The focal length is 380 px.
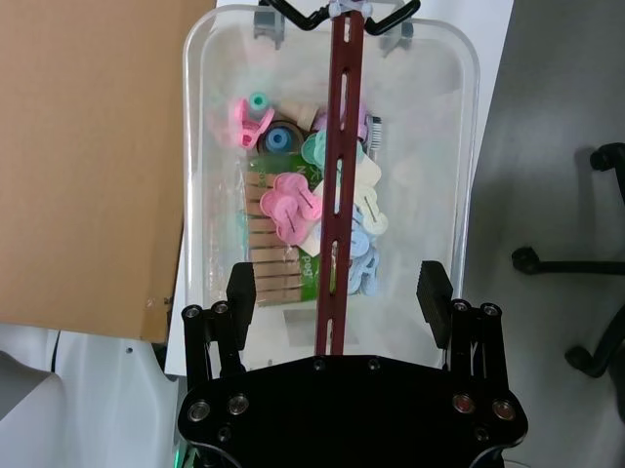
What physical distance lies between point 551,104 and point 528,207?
0.270 metres

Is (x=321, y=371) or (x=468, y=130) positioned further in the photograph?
(x=468, y=130)

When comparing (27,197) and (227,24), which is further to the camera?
(27,197)

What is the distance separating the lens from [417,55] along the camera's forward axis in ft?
0.897

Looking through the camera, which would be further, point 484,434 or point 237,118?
point 237,118

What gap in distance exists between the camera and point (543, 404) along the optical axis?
1070mm

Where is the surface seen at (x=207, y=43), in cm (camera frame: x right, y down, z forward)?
(-6.5, -12.0, 23.8)

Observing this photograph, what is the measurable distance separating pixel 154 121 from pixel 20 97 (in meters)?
0.135

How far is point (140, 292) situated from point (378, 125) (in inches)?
12.76

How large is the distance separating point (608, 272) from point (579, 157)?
0.304 m

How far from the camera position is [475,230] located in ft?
3.262

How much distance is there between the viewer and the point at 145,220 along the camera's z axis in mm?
431

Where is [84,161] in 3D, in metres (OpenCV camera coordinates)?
(-0.246, -0.080, 0.413)

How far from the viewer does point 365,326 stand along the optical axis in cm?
40.9

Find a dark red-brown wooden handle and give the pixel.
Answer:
[339,195]

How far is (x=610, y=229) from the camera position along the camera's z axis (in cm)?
101.3

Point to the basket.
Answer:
(449,166)

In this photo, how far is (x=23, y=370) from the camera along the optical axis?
45.3 centimetres

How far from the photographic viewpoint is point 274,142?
0.368m
